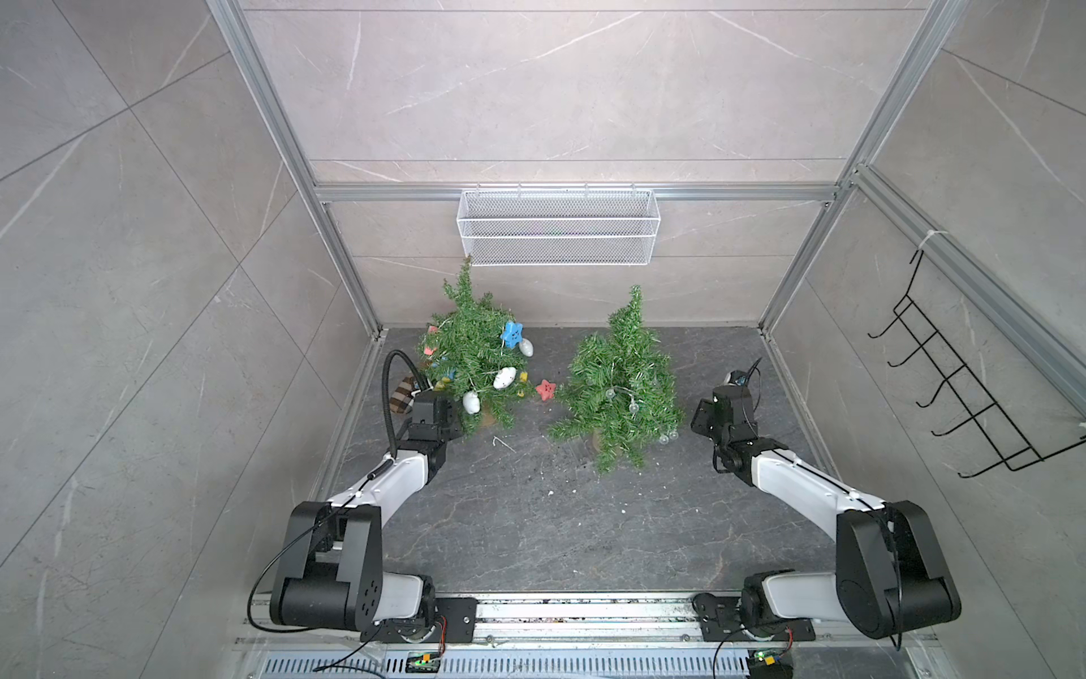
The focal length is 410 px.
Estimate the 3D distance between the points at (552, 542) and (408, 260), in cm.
78.4
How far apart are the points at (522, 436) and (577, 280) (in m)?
0.461
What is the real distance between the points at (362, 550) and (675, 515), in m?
0.655
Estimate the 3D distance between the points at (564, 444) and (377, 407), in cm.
48.5
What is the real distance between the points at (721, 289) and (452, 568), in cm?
98.2
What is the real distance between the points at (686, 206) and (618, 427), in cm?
56.5
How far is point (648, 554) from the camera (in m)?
0.826
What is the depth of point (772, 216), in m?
1.006
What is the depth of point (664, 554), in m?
0.830
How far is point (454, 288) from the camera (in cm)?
75.9
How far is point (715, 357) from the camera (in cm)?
116.6
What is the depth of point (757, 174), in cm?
92.7
